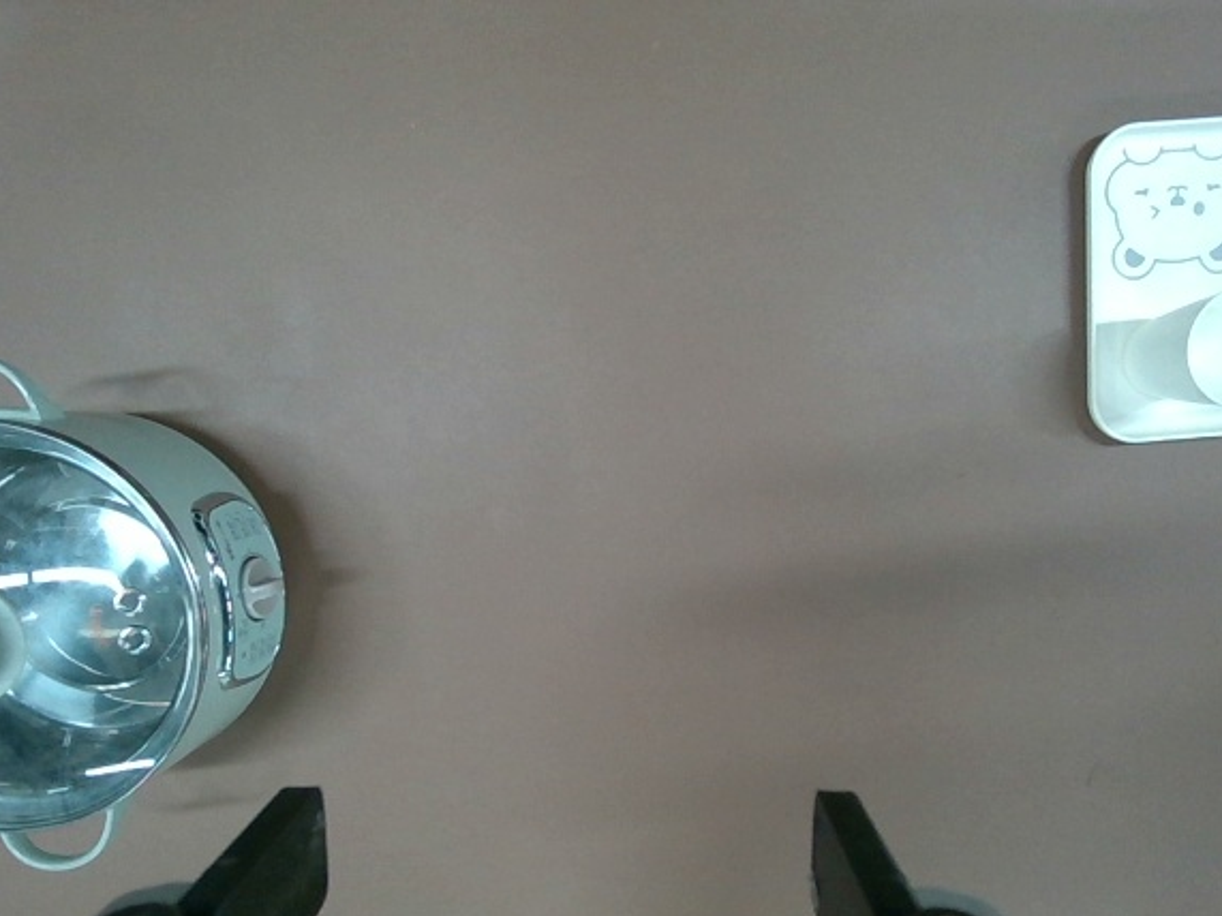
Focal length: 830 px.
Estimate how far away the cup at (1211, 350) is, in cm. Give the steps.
True size ≈ 6.4 cm
Edges: (1211, 298), (1211, 401)
Size in the image = 401 − 298 = 103 px
Distance = focal length × true size ÷ size in the image = 830 × 6.4 ÷ 103 = 51.6 cm
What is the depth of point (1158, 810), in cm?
64.2
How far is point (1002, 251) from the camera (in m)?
0.590
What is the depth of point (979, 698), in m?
0.629
